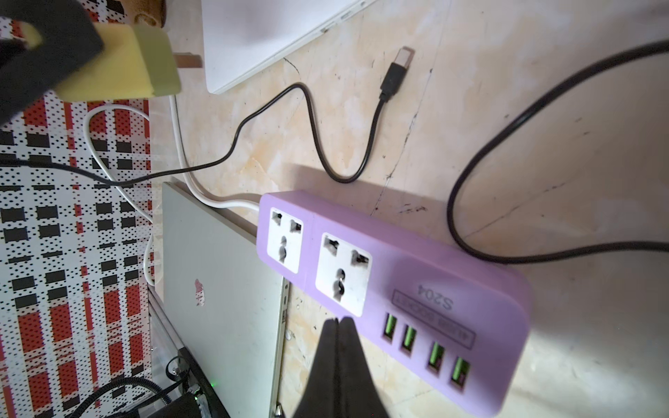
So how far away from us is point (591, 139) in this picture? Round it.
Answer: 9 centimeters
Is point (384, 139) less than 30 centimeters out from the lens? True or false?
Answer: True
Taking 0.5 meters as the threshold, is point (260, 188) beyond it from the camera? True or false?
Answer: False
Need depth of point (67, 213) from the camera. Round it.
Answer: 41 centimeters
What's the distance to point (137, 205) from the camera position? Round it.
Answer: 47 centimeters
